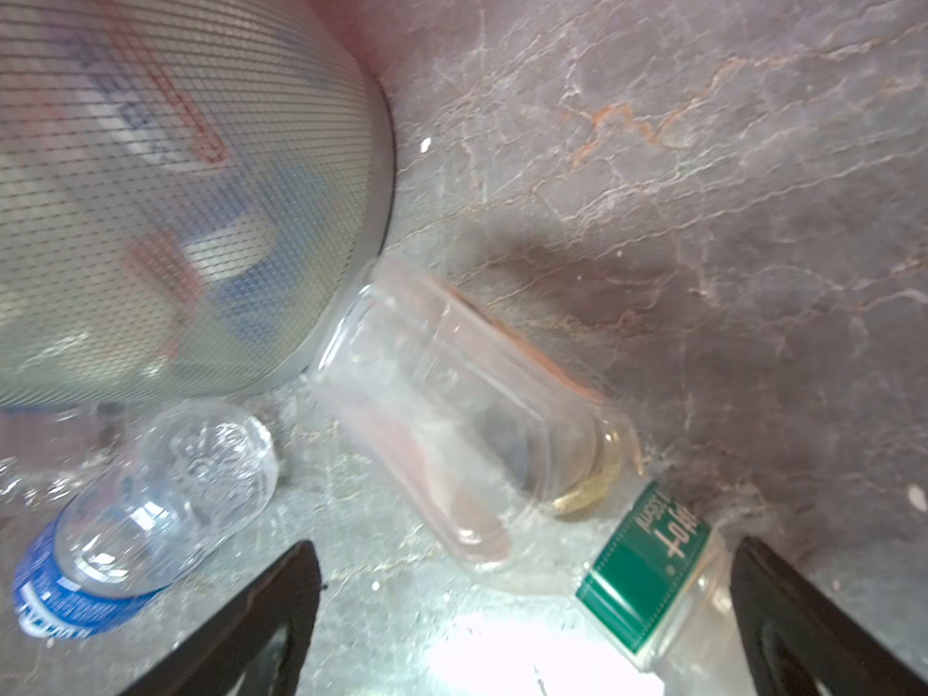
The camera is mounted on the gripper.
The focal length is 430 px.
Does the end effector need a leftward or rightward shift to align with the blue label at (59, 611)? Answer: left
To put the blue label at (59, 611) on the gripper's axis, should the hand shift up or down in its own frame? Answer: down
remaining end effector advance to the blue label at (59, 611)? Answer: around 6.2 centimetres
